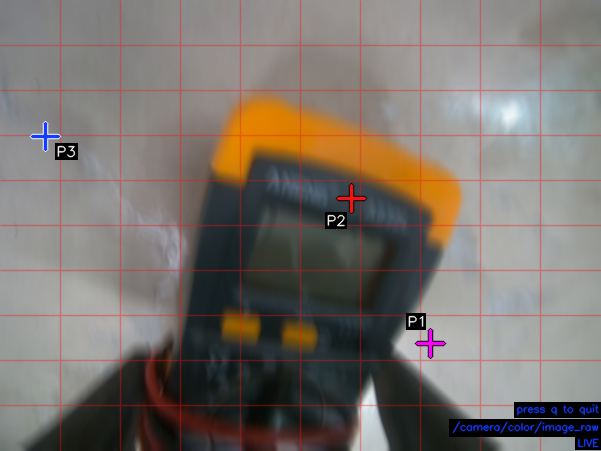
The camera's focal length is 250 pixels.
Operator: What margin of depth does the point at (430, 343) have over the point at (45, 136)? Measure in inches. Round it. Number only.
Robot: 2
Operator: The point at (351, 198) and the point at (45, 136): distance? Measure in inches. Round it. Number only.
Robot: 4
